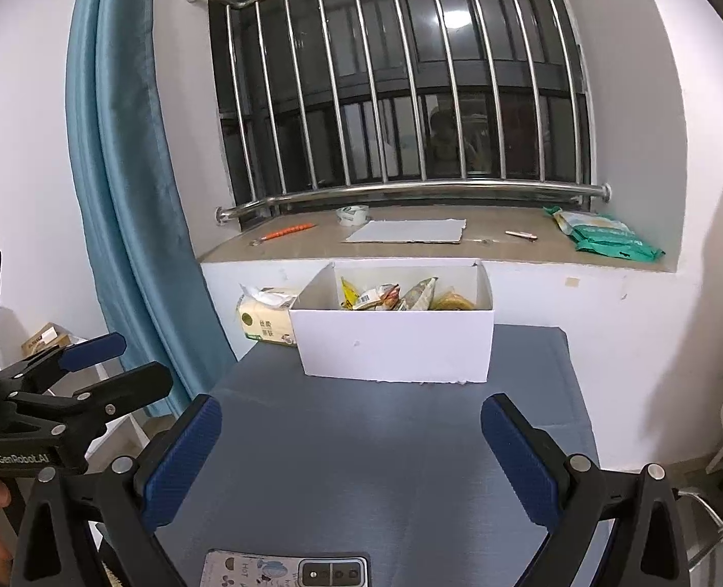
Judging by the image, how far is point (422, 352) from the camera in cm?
41.9

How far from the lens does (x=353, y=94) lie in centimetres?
89.3

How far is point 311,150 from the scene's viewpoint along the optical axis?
988 mm

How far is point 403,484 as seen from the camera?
11.52 inches

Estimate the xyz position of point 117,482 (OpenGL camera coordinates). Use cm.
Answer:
(-6.1, -4.7, -5.0)

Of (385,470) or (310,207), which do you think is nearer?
(385,470)

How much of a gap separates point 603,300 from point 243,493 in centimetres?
68.1

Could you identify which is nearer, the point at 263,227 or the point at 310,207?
the point at 263,227

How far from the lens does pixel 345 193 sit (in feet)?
3.309

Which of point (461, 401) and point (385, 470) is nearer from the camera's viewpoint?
point (385, 470)

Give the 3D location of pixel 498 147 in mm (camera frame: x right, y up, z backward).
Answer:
(422, 452, -829)

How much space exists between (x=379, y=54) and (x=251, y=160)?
58.5 cm

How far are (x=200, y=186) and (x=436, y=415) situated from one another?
881 millimetres

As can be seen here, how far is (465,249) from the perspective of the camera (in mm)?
601

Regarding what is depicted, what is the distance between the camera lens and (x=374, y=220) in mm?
907

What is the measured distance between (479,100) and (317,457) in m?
1.005

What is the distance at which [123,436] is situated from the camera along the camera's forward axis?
81.9 centimetres

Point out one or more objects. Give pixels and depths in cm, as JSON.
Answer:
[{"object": "blue curtain", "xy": [119, 185], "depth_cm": 51.7}, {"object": "tissue pack", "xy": [267, 317], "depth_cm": 55.4}, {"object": "white cardboard box", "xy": [395, 348], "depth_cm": 42.4}, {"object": "blue-grey table", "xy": [380, 465], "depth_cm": 31.9}]
